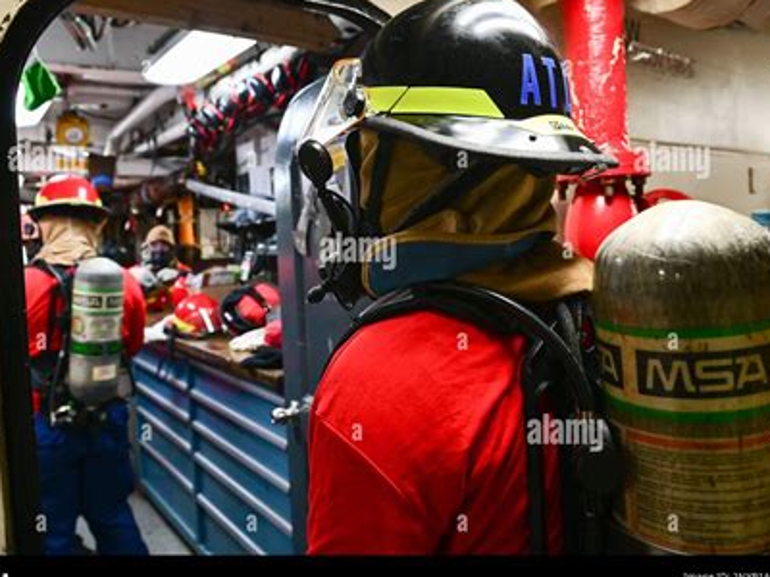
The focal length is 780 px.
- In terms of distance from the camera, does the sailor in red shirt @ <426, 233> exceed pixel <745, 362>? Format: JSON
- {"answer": true}
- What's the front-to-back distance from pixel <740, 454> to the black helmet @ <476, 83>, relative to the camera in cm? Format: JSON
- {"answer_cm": 16}
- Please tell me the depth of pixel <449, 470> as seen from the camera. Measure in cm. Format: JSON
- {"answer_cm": 93}
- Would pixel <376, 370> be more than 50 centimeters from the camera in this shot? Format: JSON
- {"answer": true}
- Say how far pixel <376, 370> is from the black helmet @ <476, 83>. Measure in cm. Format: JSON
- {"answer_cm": 41}
